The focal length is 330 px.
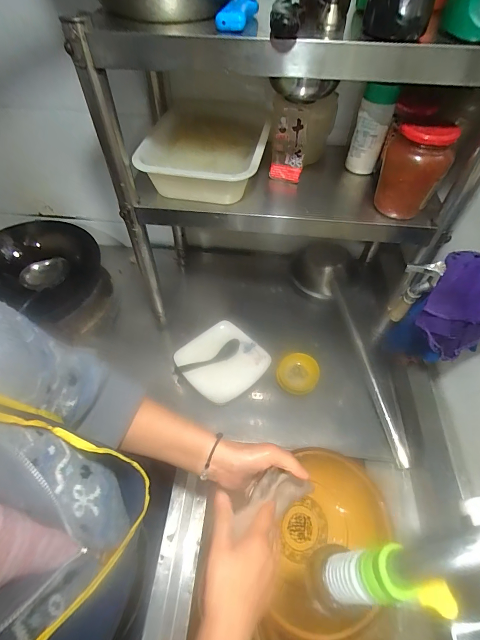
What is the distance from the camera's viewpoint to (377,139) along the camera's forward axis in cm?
60.5

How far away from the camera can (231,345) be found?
775 millimetres

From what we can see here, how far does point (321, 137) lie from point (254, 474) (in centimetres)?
65.7

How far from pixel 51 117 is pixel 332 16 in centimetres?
64.0

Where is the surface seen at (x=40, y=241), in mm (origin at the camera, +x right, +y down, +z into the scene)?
(-543, -214, 893)

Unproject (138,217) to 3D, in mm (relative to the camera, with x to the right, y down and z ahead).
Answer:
(-184, -186, 595)

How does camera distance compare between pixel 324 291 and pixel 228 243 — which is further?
pixel 228 243

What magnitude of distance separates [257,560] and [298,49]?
1.948 feet

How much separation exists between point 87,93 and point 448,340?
2.088 feet

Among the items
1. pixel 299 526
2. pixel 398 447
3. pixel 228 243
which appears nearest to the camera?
pixel 299 526

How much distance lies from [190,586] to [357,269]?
83.1 cm

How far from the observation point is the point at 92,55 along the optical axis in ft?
1.366

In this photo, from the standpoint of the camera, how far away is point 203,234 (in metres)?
0.980

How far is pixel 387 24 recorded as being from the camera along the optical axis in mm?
386

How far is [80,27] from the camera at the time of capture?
392 millimetres

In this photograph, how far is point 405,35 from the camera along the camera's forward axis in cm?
37.3

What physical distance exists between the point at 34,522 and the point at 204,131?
27.92 inches

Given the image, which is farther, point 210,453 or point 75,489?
point 210,453

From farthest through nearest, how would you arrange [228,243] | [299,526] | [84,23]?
1. [228,243]
2. [299,526]
3. [84,23]

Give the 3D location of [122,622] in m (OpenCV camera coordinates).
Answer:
(-0.174, 0.449, 0.486)

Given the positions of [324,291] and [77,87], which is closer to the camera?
[77,87]

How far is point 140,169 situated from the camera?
0.542 metres

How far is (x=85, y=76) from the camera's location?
1.412 ft
